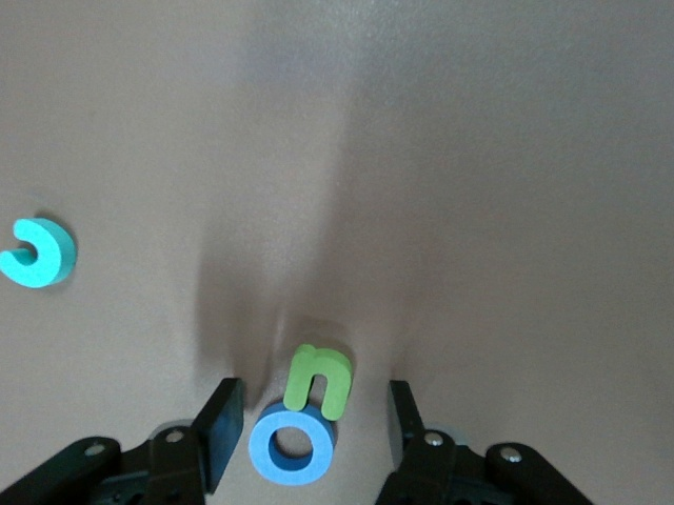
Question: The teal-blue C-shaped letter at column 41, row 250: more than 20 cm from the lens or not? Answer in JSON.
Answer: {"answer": false}

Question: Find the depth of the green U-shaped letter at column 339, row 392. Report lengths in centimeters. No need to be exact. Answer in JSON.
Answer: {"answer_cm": 15}

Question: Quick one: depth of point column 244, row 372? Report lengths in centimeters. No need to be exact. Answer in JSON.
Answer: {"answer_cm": 16}

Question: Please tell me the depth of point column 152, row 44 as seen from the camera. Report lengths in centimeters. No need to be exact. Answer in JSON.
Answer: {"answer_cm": 14}

